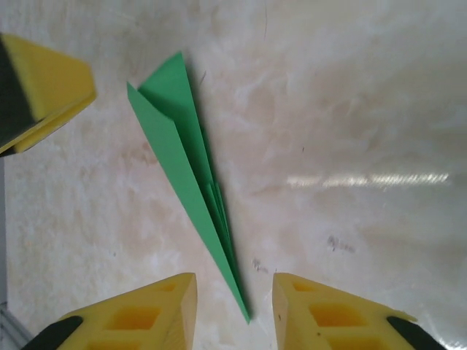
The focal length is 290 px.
Within 30 mm, is the end effector aimed at the bright green paper plane? no
Ignoring left-right and up-down, how far ahead of the fingers along the tool axis is the bright green paper plane? 155 mm
